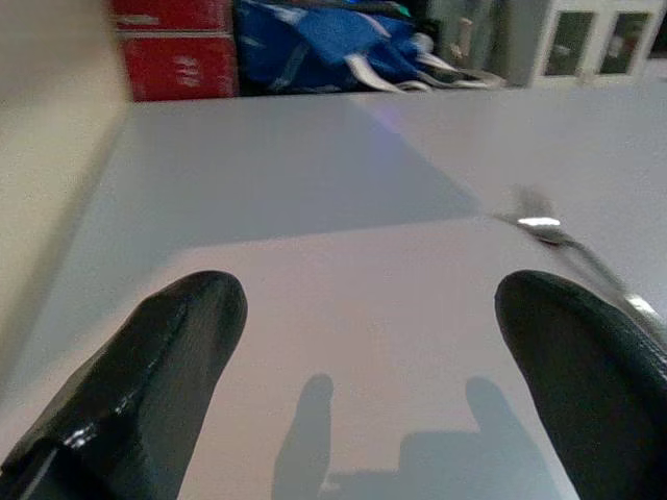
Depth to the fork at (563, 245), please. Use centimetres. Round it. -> Close to 31 centimetres.
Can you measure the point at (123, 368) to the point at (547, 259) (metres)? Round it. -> Around 0.29 metres, point to point.
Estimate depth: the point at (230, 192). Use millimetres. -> 372 millimetres from the camera.
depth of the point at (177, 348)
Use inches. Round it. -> It's 3 inches away.
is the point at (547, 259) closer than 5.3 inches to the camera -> No
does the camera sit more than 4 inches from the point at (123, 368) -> No
